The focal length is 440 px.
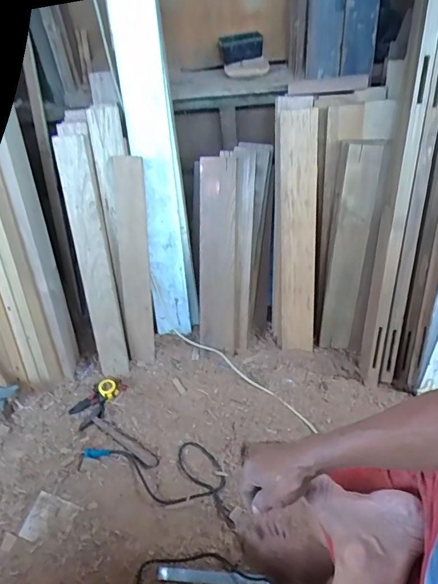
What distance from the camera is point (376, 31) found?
3.650 ft

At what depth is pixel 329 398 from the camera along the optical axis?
134.8 cm

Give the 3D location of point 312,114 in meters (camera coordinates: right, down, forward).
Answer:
(0.248, -0.469, 1.155)

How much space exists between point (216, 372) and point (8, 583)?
0.80 meters

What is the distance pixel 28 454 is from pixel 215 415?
22.92 inches

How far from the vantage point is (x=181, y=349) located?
60.75 inches

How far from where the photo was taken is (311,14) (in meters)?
1.15

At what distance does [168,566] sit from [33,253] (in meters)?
0.93

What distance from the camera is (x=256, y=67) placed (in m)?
1.29

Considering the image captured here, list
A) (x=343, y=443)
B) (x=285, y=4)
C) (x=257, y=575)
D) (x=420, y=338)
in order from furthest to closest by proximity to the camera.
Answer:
(x=420, y=338), (x=285, y=4), (x=257, y=575), (x=343, y=443)

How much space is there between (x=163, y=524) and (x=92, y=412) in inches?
16.28

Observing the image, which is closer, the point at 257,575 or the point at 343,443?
the point at 343,443

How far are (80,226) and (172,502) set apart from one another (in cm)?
85.1

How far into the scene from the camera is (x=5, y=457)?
1.33m

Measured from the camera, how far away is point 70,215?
4.394 feet

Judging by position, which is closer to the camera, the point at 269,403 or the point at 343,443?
the point at 343,443

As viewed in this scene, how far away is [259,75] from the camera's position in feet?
4.26

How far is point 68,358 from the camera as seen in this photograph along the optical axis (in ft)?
4.81

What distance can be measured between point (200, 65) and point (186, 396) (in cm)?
104.7

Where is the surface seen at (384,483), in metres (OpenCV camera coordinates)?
(0.224, 0.259, 0.591)

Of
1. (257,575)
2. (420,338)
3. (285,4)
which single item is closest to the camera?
(257,575)

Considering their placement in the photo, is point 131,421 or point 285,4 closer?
point 285,4

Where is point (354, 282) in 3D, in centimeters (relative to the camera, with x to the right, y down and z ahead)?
(43.9, -3.0, 141.1)
